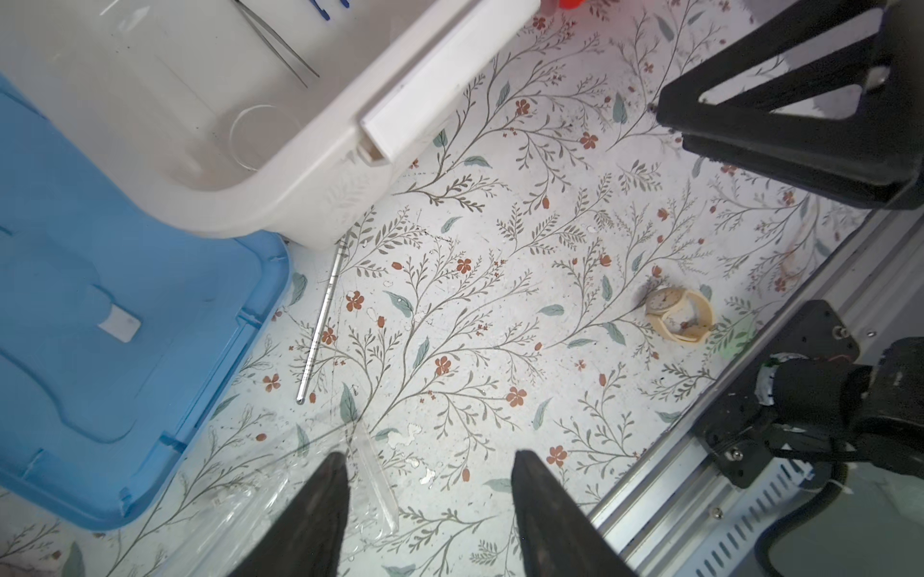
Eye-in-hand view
- If the blue lid at (107, 405) were moved halfway toward the beige wristwatch at (665, 299), would it then be left of the beige wristwatch at (665, 299) in the camera's view?
- Yes
- In an image editor, if I drag the blue lid at (107, 405) horizontally until it overlaps the gripper, which direction, right or left, do I drag?
- Right
- Treating the image as a 2D array with row 0 at the bottom, is the beige wristwatch at (665, 299) in a lower-numbered row than the blue lid at (107, 405)?
- No
